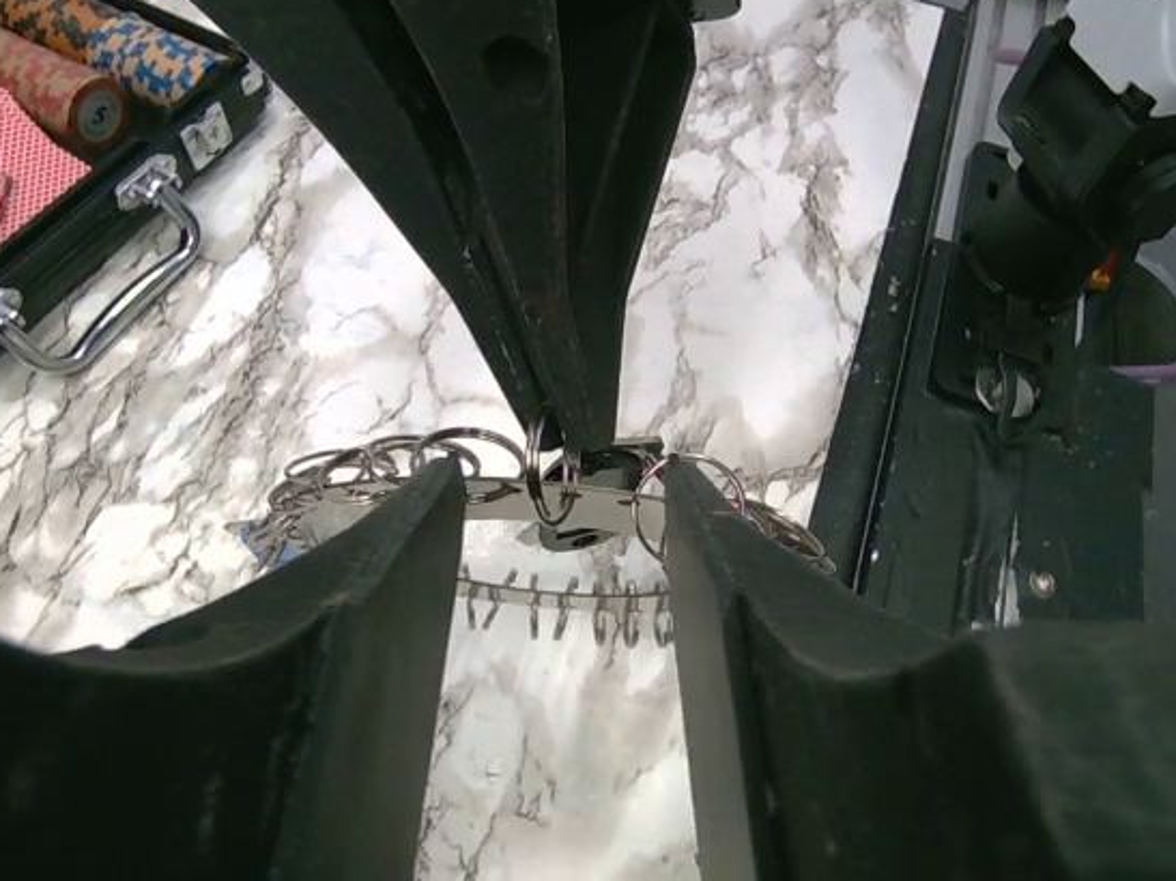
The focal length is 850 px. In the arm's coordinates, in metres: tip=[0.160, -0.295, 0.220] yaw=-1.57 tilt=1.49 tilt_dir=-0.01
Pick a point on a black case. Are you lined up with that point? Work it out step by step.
Black case: pixel (136, 183)
Going straight down, the gripper lands at: (527, 736)
Offset right in the picture ≈ -0.195 m
Offset up in the picture ≈ 0.226 m
Picture right, in the arm's axes = (cos(yaw), sin(yaw)) = (cos(-1.57), sin(-1.57)) = (0.001, -1.000)
Picture up, in the arm's axes = (-sin(yaw), cos(yaw)) = (1.000, 0.001)
Move = offset right · picture right + offset up · picture up = -0.195 · (0.001, -1.000) + 0.226 · (1.000, 0.001) = (0.226, 0.195) m
New position = tip + move = (0.160, -0.295) + (0.226, 0.195) = (0.386, -0.100) m
Distance to move = √(0.226² + 0.195²) = 0.298 m
Lined up (within 0.02 m)? 0.298 ≥ 0.02, so no
